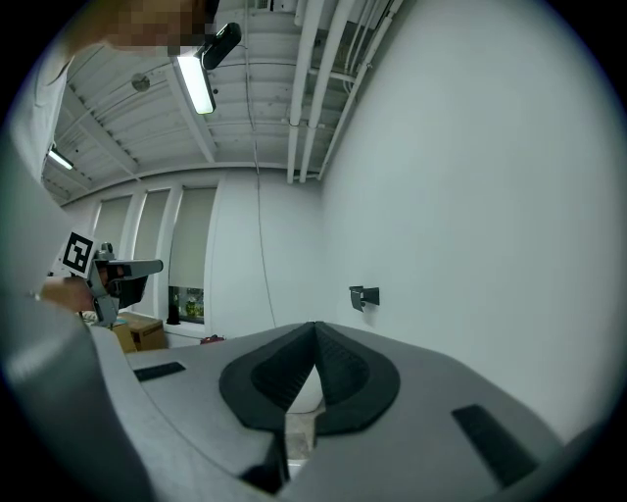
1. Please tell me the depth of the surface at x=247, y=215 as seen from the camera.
1.886 m from the camera.
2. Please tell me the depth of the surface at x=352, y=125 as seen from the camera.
1.058 m from the camera.
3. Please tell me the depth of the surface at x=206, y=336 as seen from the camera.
1.460 m from the camera.
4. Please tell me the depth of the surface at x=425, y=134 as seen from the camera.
0.416 m from the camera.
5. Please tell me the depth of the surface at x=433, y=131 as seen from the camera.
0.378 m from the camera.
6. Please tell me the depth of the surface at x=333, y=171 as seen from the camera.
1.572 m from the camera.
